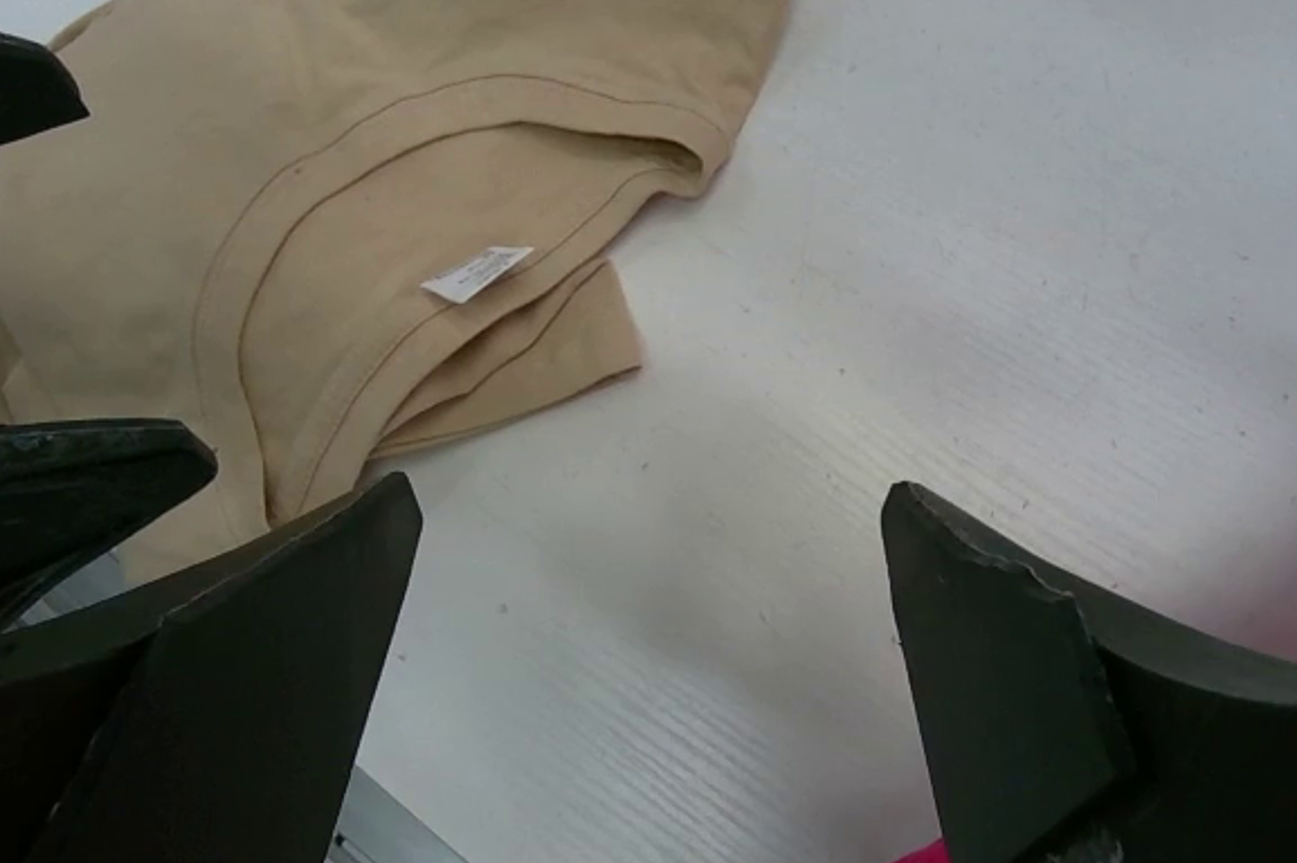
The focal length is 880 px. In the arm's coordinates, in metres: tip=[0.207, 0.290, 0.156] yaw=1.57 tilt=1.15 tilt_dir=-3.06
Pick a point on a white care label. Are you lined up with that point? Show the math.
White care label: pixel (491, 264)
Where the gripper would land if lowered vertically: (732, 566)
Gap right in the picture ≈ -0.079 m
Gap up in the picture ≈ 0.099 m
Picture right, in the arm's axes = (cos(yaw), sin(yaw)) = (cos(1.57), sin(1.57)) = (0.001, 1.000)
Picture up, in the arm's axes = (-sin(yaw), cos(yaw)) = (-1.000, 0.001)
Move = gap right × picture right + gap up × picture up = -0.079 × (0.001, 1.000) + 0.099 × (-1.000, 0.001) = (-0.099, -0.079) m
Target = tip + move = (0.207, 0.290) + (-0.099, -0.079) = (0.108, 0.211) m
Distance to move = √((-0.099)² + (-0.079)²) = 0.127 m
Lined up (within 0.02 m)? 0.127 ≥ 0.02, so no
